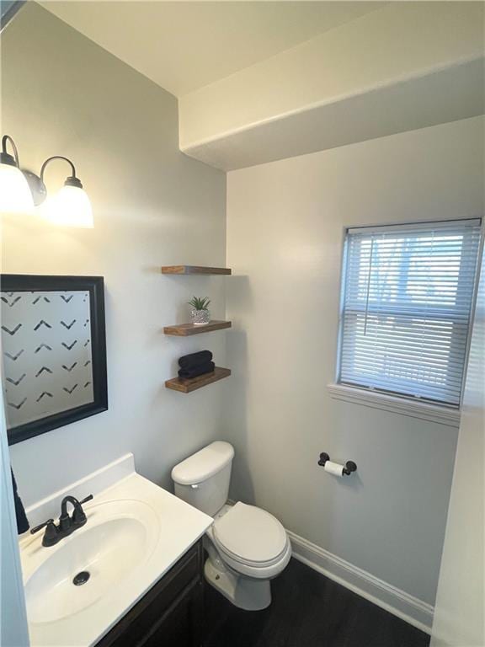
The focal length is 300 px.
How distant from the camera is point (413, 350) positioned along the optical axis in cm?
148

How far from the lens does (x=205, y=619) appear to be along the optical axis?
1.60 m

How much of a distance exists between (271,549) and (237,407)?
808 mm

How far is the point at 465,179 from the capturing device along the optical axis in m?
1.25

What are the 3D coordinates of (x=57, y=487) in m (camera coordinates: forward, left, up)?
(1.22, 0.76, -0.67)

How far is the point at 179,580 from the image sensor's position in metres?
1.15

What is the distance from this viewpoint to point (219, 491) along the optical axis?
5.91 ft

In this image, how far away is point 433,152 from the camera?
1.31 m

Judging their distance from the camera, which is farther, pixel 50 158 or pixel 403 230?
pixel 403 230

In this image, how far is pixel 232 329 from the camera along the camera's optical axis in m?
2.02

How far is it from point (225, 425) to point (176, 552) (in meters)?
1.03

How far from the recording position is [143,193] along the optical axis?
1.43m

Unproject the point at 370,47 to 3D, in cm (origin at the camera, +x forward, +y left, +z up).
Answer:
(105, -45, 97)

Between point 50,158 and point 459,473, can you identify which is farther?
point 50,158

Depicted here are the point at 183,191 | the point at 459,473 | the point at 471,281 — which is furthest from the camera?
the point at 183,191

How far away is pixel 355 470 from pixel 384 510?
238 millimetres

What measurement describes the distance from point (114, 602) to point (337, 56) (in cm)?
203

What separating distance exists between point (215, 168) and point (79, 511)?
1867mm

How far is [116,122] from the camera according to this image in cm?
129

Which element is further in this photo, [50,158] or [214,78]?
[214,78]

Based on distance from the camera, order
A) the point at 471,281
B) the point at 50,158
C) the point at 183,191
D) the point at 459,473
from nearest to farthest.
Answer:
the point at 459,473 < the point at 50,158 < the point at 471,281 < the point at 183,191

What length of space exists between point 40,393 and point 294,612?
1743 millimetres

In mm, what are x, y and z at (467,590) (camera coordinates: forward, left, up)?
(569, -430, -510)
